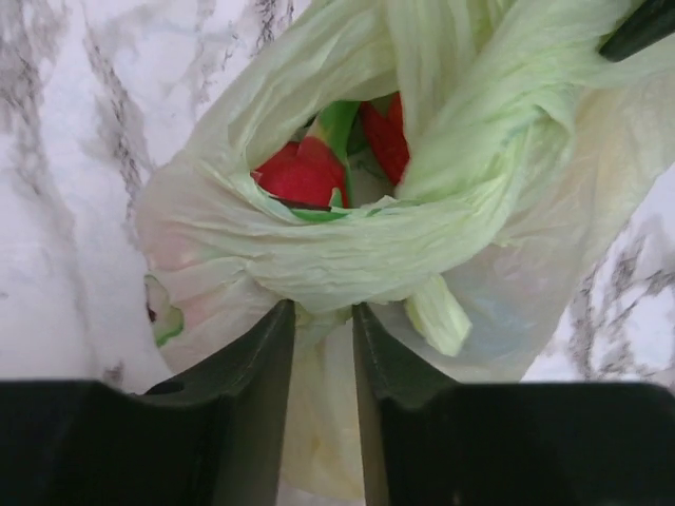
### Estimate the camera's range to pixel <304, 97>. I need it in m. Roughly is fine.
Depth: 0.15m.

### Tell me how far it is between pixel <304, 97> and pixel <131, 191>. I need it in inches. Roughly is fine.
About 6in, straight-line.

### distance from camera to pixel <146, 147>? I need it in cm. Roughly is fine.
The depth is 25cm.

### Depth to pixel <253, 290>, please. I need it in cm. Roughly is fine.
That's 14cm.

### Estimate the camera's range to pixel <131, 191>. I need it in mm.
The depth is 251mm.

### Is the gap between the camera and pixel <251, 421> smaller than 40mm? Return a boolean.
false

